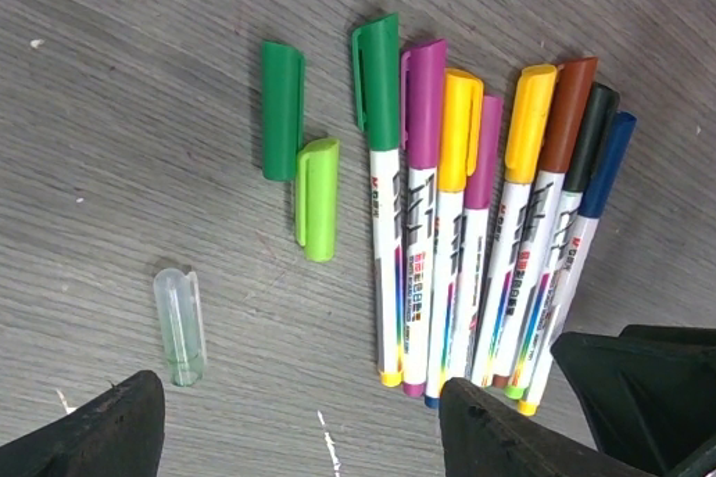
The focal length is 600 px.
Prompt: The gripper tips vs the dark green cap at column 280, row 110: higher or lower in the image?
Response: Lower.

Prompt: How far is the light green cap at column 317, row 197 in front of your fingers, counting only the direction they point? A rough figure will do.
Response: 8 centimeters.

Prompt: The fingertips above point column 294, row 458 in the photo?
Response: Yes.

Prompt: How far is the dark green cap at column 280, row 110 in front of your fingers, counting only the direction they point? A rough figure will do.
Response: 8 centimeters.

